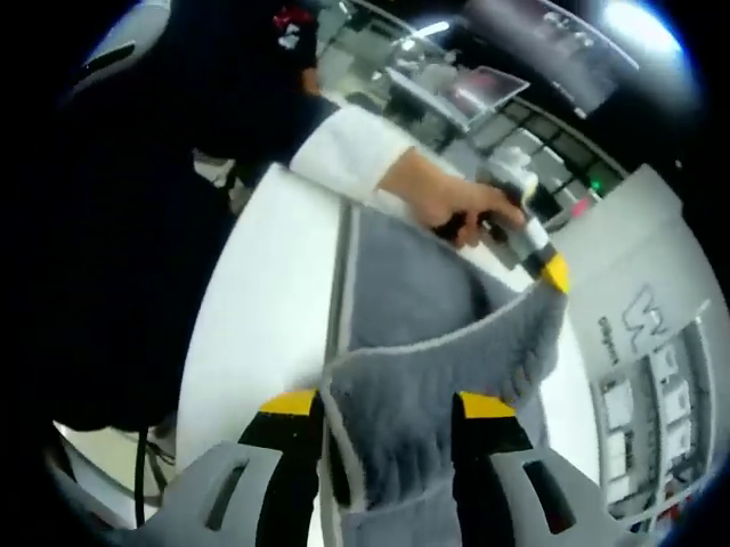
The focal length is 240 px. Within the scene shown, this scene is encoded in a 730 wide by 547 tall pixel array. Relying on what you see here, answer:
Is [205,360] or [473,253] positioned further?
[473,253]

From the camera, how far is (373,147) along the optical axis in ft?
0.66

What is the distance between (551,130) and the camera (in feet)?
9.30

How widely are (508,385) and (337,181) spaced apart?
27.0 centimetres

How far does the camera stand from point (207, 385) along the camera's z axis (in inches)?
3.76

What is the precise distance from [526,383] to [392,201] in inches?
11.01

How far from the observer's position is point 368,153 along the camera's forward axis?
0.20m

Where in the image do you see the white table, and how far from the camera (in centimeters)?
(257, 295), 14.1 centimeters

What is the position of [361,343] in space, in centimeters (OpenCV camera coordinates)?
(-1.2, 4.2, 16.3)

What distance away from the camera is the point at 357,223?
22.1 centimetres

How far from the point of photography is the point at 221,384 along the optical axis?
0.331 ft

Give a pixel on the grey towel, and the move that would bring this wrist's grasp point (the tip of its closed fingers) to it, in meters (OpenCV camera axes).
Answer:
(432,341), offset (0.034, -0.006, 0.068)

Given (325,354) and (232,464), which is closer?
(232,464)

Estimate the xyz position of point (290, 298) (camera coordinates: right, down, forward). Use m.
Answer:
(-0.060, 0.010, 0.155)

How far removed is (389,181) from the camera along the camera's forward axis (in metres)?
0.23

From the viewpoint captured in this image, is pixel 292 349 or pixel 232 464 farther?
pixel 292 349

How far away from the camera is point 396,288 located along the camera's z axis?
209 millimetres

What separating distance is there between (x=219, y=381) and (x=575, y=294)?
282.8 centimetres

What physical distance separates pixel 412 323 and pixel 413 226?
0.13 metres
